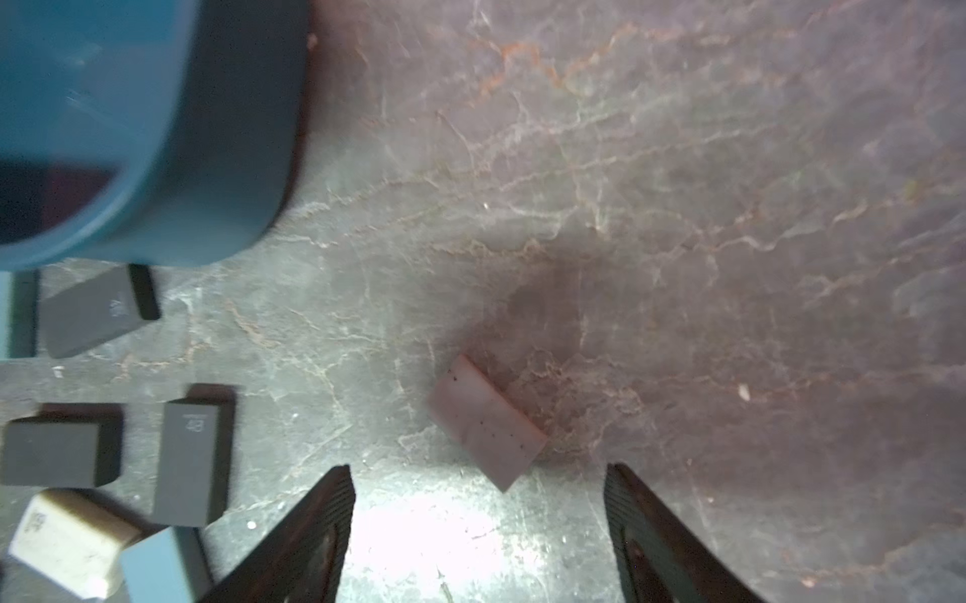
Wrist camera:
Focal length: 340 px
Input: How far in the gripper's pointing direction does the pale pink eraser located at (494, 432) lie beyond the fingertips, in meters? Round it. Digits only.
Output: 0.04
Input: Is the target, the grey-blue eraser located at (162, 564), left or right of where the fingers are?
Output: left
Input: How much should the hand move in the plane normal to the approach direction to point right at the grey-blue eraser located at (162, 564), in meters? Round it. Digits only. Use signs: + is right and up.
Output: (-0.13, -0.06)
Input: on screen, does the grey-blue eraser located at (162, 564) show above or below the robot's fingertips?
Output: below
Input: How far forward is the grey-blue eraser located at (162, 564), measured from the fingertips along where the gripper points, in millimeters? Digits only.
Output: 12
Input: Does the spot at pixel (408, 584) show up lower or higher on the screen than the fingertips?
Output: lower
